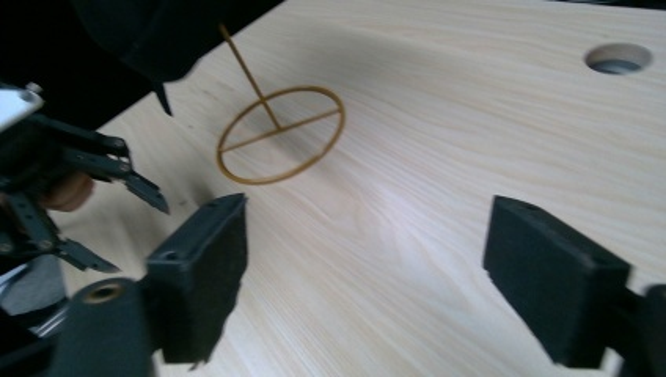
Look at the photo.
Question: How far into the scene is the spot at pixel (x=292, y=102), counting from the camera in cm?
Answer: about 43.1 cm

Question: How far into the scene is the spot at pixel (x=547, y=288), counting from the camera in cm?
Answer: about 7.2 cm

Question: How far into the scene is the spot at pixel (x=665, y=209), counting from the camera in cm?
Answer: about 22.1 cm

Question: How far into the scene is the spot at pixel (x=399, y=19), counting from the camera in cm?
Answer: about 48.0 cm

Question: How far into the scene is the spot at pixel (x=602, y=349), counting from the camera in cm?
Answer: about 6.6 cm

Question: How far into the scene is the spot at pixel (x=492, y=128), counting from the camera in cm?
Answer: about 30.6 cm

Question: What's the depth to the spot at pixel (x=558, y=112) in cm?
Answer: about 29.6 cm

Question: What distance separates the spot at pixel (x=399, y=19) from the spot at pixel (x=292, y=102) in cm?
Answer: about 20.1 cm

